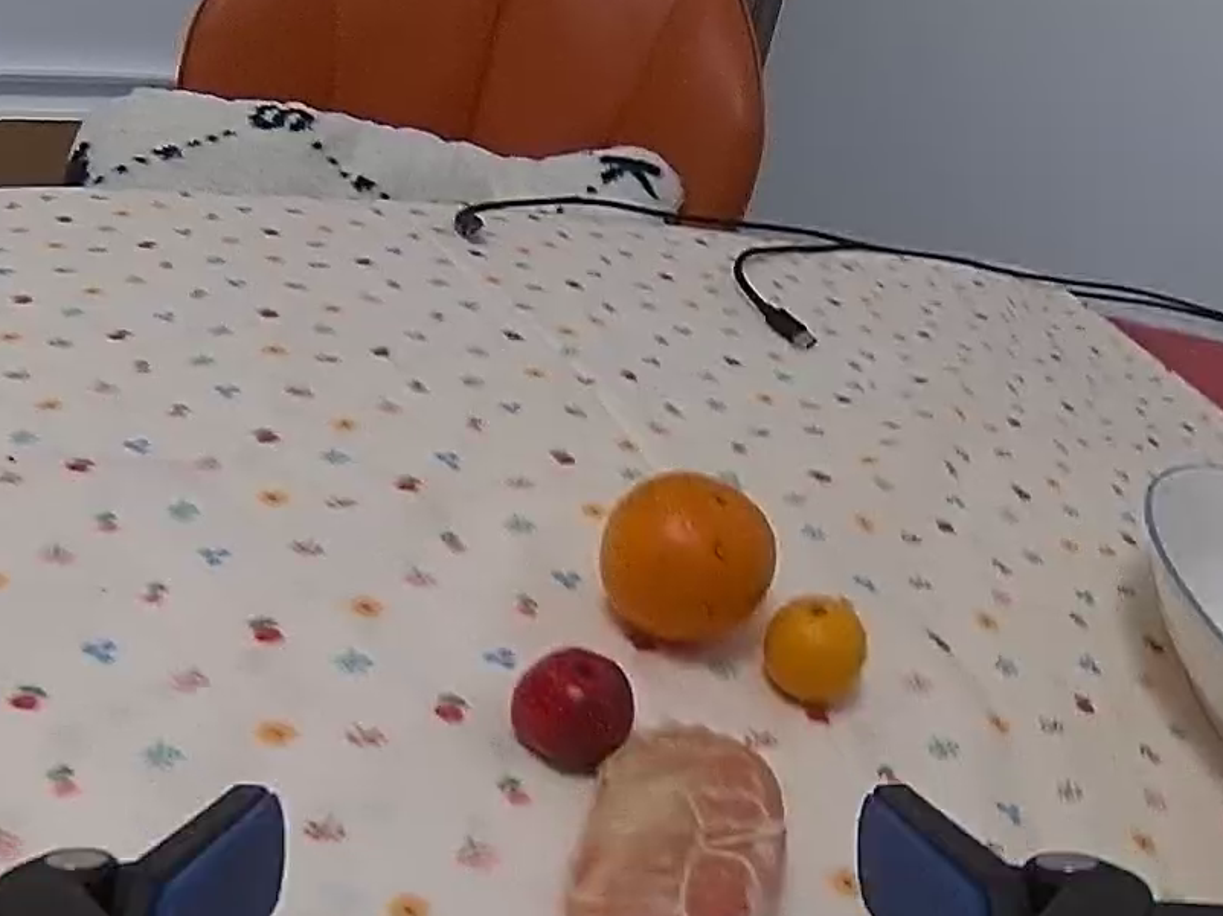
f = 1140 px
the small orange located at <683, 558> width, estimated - 4.2 cm
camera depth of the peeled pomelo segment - 18.6 cm
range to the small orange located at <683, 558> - 26.0 cm
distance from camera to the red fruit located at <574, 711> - 22.8 cm
